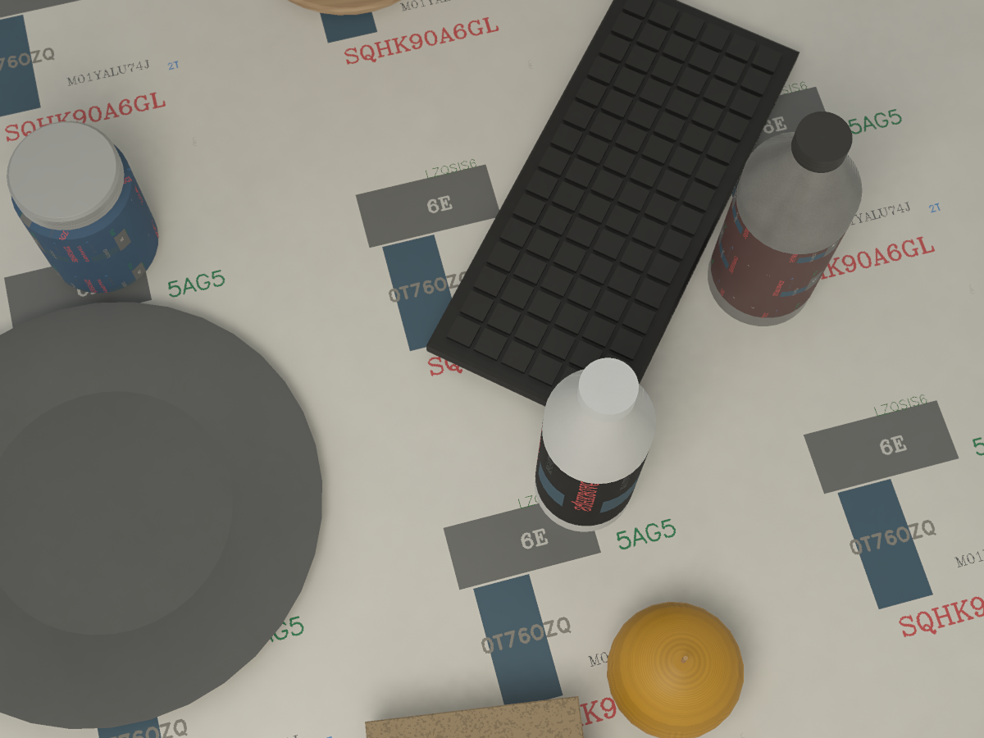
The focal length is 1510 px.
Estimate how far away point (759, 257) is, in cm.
88.0
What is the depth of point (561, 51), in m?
1.035
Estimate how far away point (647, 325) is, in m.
0.950
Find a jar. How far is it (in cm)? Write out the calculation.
Location: (82, 207)
Opposite edges: (34, 238), (133, 174)
Size in pixels = √((133 - 34)² + (238 - 174)²) = 118 px
True size ≈ 6.9 cm
Depth = focal length · true size / size in pixels = 1510 · 6.9 / 118 = 88.3 cm
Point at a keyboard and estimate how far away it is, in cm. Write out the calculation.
Location: (615, 198)
Opposite edges: (527, 160), (705, 246)
Size in pixels = √((705 - 527)² + (246 - 160)²) = 198 px
True size ≈ 13.0 cm
Depth = focal length · true size / size in pixels = 1510 · 13.0 / 198 = 99.1 cm
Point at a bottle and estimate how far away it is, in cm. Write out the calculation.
Location: (785, 221)
Opposite edges: (735, 189), (838, 245)
Size in pixels = √((838 - 735)² + (245 - 189)²) = 117 px
True size ≈ 6.7 cm
Depth = focal length · true size / size in pixels = 1510 · 6.7 / 117 = 86.5 cm
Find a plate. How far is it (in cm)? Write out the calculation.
Location: (143, 512)
Opposite edges: (161, 306), (161, 715)
Size in pixels = 715 - 306 = 409 px
True size ≈ 25.3 cm
Depth = focal length · true size / size in pixels = 1510 · 25.3 / 409 = 93.4 cm
